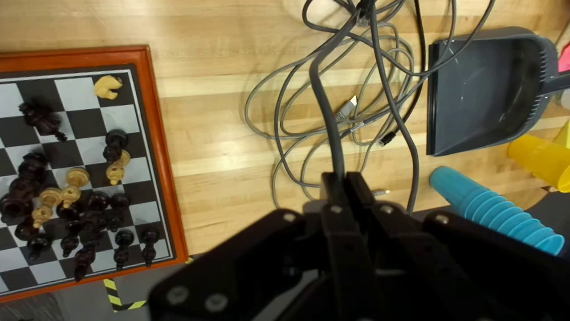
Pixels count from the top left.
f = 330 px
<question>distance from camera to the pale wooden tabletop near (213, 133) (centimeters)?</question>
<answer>49.5</answer>
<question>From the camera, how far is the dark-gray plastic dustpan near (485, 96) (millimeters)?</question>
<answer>621</answer>
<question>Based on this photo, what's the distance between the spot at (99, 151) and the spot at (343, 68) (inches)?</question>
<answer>14.5</answer>
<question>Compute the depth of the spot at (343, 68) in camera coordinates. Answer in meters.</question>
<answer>0.509</answer>
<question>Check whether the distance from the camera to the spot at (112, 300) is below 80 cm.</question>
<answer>No</answer>
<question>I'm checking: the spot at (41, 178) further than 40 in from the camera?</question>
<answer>No</answer>
